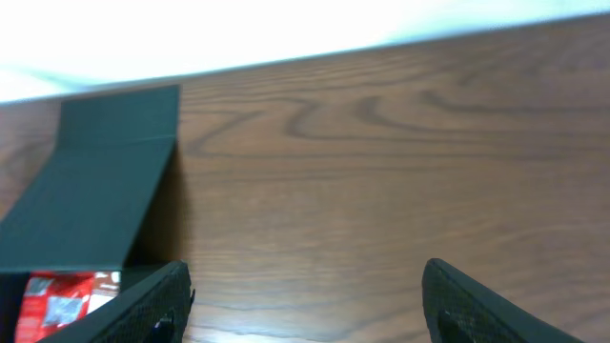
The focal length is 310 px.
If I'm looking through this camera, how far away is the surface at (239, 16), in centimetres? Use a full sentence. The surface at (239, 16) has a depth from the camera of 34.5 centimeters.
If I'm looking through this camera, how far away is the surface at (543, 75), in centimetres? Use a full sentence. The surface at (543, 75) has a depth from the camera of 34.3 centimeters.
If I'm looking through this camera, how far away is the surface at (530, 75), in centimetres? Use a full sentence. The surface at (530, 75) has a depth from the camera of 34.6 centimeters.
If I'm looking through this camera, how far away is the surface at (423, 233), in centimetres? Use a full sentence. The surface at (423, 233) has a depth from the camera of 33.3 centimeters.
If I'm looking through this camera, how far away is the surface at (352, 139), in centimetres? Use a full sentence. The surface at (352, 139) has a depth from the camera of 37.1 centimeters.
